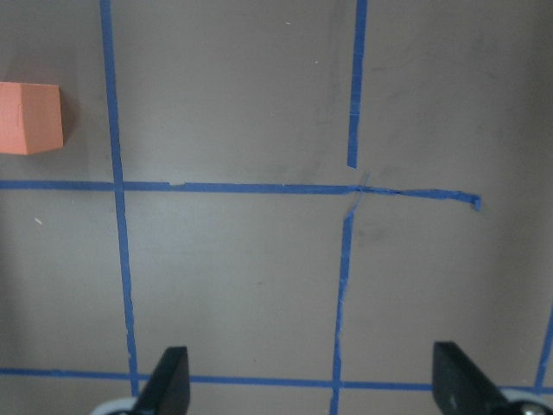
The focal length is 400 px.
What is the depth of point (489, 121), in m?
0.396
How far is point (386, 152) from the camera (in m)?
0.407
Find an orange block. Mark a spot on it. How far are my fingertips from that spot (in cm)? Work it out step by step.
Where the fingertips would meet: at (308, 353), depth ~ 16.0 cm
Orange block: at (29, 105), depth ~ 36.4 cm
Ahead = object depth - fingertip depth = 36.4 - 16.0 = 20.4 cm
Right of the fingertips ~ -23.8 cm
Down from the fingertips ~ -15.2 cm
Straight-line distance = sqrt(ahead**2 + right**2 + down**2) = sqrt(20.4**2 + (-23.8)**2 + (-15.2)**2) = 34.8 cm
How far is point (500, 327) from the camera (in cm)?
45.3
